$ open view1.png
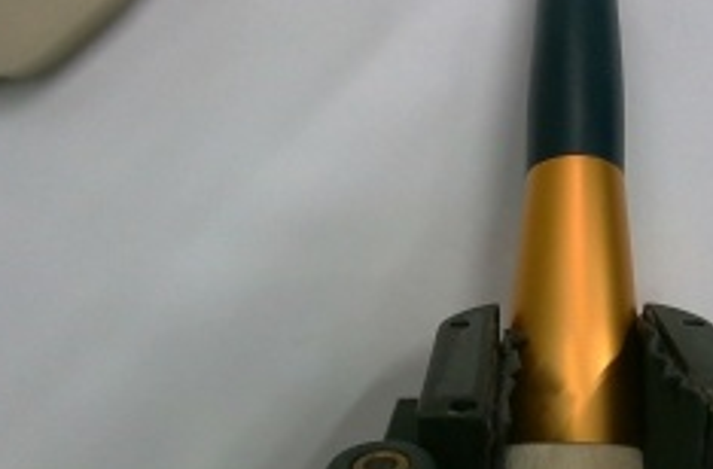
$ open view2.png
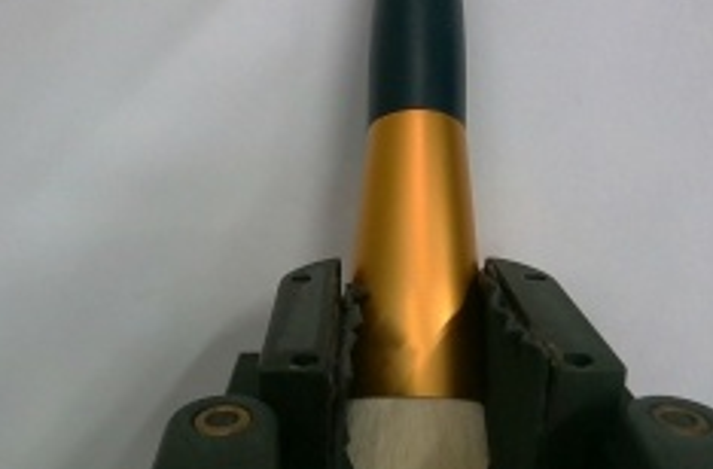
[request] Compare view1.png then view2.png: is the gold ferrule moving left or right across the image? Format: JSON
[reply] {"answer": "left"}
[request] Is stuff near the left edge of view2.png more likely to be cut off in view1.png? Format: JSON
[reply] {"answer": "no"}
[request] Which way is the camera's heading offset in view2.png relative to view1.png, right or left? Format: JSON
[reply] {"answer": "right"}
